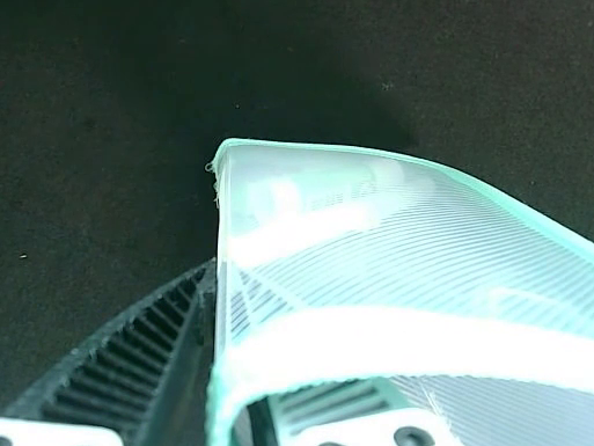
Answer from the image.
the point at <462, 2> distance from the point at <535, 82> (cm) = 4.5
measured depth of the point at <535, 82> (cm) = 21.6
camera-to-point at <320, 99> distance (cm) = 20.4
dist the point at <312, 36> to the point at <320, 99> (cm) = 2.4
measured depth of the point at <312, 36> (cm) = 19.6
the point at <462, 2> range from camera (cm) = 20.2
